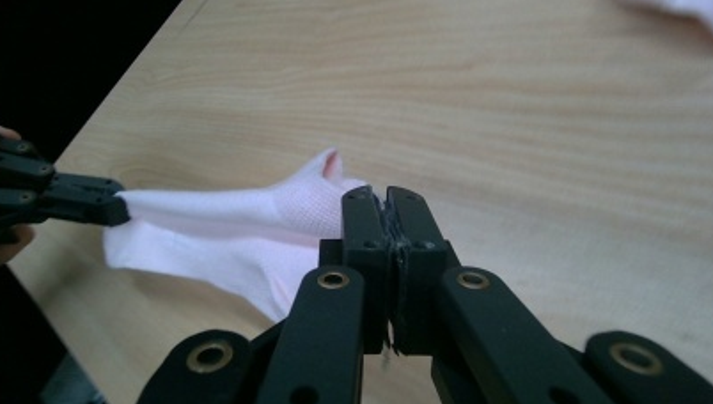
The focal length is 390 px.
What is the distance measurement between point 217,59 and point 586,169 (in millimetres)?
346

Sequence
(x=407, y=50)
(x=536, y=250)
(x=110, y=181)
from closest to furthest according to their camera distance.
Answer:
(x=536, y=250) → (x=110, y=181) → (x=407, y=50)

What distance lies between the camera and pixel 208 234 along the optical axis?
189mm

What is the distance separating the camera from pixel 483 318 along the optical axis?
0.062 m

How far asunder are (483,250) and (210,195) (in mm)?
129

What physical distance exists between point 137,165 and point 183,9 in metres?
0.277

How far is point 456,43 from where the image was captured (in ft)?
0.756

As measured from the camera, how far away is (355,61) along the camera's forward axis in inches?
10.57

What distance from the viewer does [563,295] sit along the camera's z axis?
5.56 inches

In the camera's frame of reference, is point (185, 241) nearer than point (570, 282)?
No

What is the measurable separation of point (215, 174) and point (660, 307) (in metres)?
0.261

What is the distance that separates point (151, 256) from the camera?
0.204m

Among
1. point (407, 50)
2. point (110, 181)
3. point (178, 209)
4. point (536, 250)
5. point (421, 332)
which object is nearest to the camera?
point (421, 332)

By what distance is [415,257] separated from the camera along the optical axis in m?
0.074

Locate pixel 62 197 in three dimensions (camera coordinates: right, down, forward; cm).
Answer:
(-16.2, -0.2, 20.8)

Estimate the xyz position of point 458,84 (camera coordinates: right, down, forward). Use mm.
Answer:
(56, -65, 214)

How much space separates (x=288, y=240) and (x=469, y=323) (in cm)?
12.4

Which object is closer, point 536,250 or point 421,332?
point 421,332

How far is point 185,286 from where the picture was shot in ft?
0.781

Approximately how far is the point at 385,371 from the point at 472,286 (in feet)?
0.333

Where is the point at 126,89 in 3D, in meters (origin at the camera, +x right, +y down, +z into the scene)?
(-0.281, -0.138, 0.462)

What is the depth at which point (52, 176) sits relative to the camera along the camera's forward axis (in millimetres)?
217

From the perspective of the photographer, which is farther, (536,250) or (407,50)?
(407,50)
